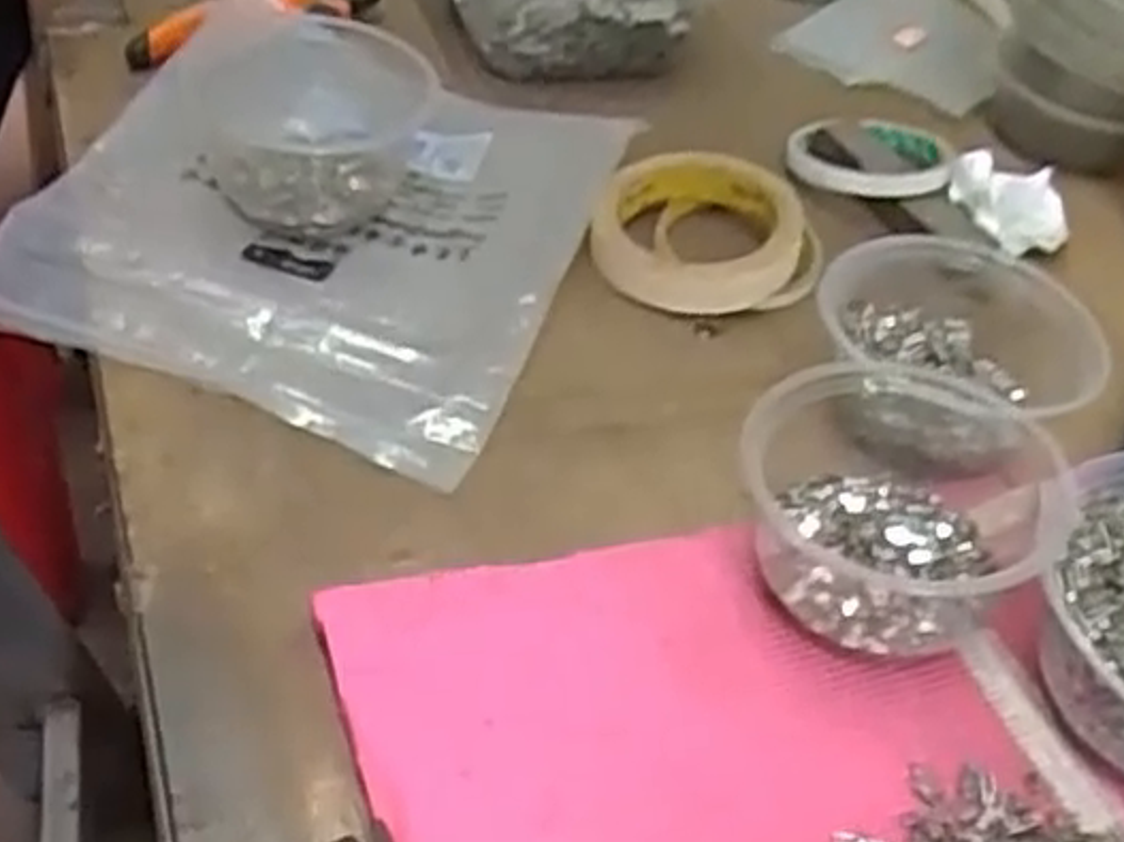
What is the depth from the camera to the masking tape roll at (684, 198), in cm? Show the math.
Edge pixels: (589, 234), (815, 236)
Real size parallel to the image plane ≈ 11.0 cm
Apparent size = √((815 - 589)² + (236 - 234)²) = 226 px
Focal length ≈ 1420 px
Depth = focal length · real size / apparent size = 1420 · 11.0 / 226 = 69.1 cm
